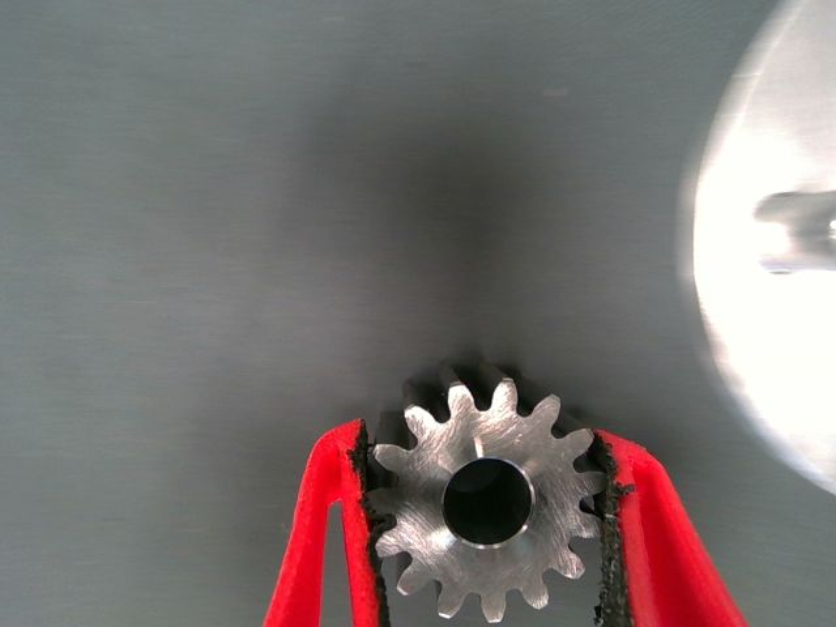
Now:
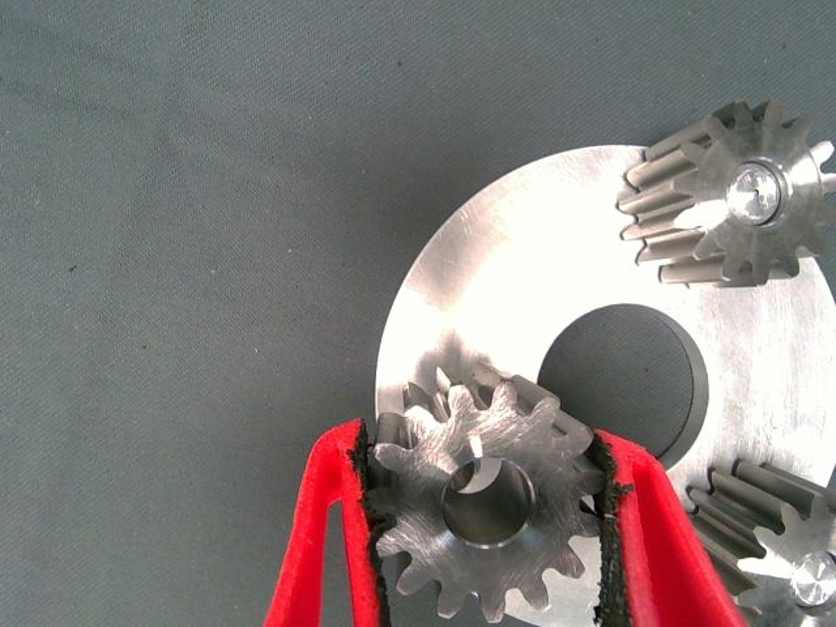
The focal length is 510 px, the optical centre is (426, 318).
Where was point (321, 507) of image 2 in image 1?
on the gripper
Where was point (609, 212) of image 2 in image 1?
out of view
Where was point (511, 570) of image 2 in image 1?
moved
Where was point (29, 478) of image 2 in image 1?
[260, 223]
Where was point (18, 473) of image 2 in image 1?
[249, 214]
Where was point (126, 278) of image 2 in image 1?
out of view
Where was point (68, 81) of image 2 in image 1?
out of view
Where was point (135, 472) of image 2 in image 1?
[387, 235]
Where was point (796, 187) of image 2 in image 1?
out of view
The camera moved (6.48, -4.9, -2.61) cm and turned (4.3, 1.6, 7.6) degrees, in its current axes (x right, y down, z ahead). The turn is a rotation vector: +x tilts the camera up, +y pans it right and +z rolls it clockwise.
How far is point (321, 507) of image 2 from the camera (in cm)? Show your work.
Same point in image 1: it moves with the camera, so can't triangulate
Estimated depth ≈ 7.7 cm
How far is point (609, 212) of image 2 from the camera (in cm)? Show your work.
Same point in image 1: out of view, so can't triangulate
Estimated depth ≈ 13.6 cm
